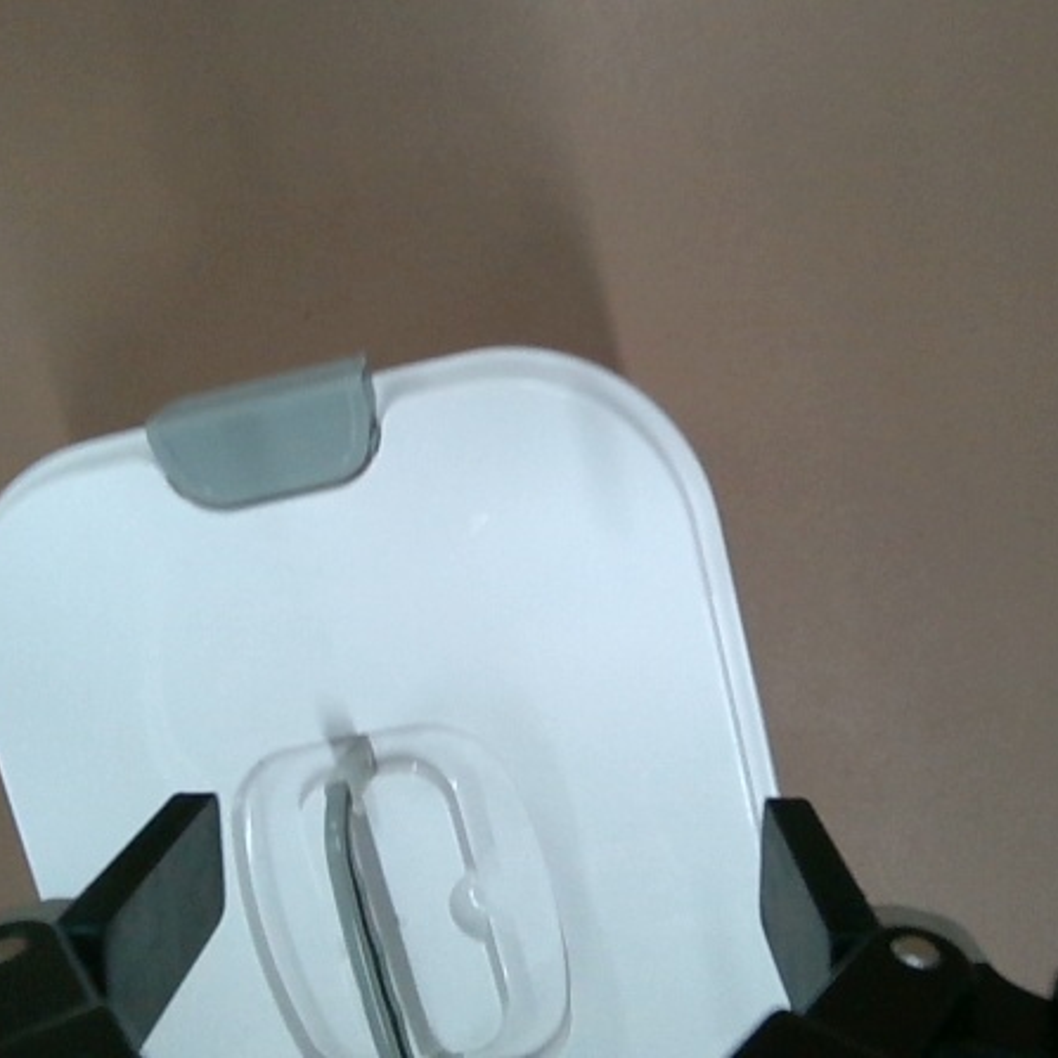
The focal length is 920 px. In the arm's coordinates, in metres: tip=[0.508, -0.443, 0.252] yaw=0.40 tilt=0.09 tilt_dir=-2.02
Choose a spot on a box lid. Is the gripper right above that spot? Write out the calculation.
Box lid: pixel (491, 621)
Going straight down, the gripper lands at: (537, 664)
Error right in the image ~ -0.013 m
Error up in the image ~ 0.013 m
Image right, in the arm's axes = (cos(yaw), sin(yaw)) = (cos(0.40), sin(0.40)) = (0.921, 0.389)
Image up, in the arm's axes = (-sin(yaw), cos(yaw)) = (-0.389, 0.921)
Move = error right * image right + error up * image up = -0.013 * (0.921, 0.389) + 0.013 * (-0.389, 0.921) = (-0.017, 0.007) m
Goal = tip + move = (0.508, -0.443) + (-0.017, 0.007) = (0.491, -0.436) m
Distance to move = sqrt((-0.017)**2 + 0.007**2) = 0.018 m
Lined up (within 0.02 m)? 0.018 < 0.02, so yes
